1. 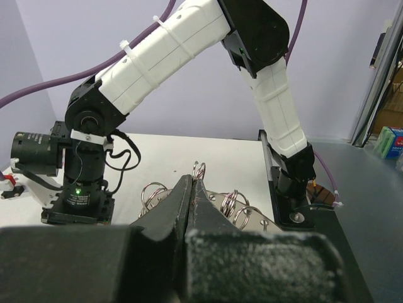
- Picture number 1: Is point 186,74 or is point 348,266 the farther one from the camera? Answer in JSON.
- {"result": "point 186,74"}
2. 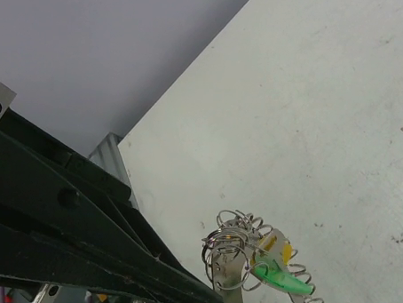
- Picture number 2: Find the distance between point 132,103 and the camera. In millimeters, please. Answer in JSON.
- {"result_mm": 681}
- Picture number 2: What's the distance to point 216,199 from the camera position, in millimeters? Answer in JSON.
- {"result_mm": 463}
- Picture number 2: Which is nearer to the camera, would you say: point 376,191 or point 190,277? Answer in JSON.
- {"result": "point 190,277"}
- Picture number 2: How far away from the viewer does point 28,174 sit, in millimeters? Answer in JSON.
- {"result_mm": 118}
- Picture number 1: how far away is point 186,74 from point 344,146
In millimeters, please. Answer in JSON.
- {"result_mm": 535}
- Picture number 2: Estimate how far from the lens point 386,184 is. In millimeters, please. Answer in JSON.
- {"result_mm": 324}
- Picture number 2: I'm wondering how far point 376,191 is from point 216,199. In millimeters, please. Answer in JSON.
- {"result_mm": 202}
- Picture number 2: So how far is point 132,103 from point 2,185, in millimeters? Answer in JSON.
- {"result_mm": 581}
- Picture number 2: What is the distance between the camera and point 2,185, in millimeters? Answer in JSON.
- {"result_mm": 114}
